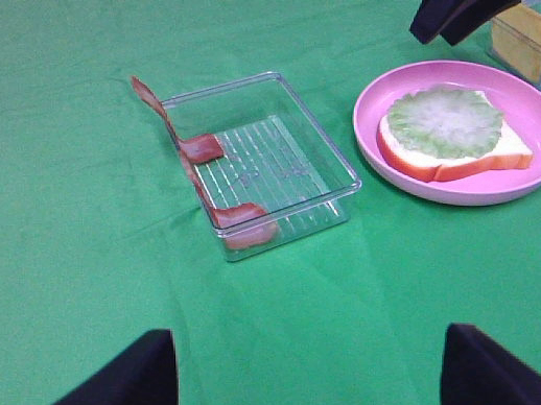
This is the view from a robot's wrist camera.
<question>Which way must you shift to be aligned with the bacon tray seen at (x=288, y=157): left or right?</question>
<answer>left</answer>
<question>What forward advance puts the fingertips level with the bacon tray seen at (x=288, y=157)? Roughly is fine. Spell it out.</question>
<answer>sixteen inches</answer>
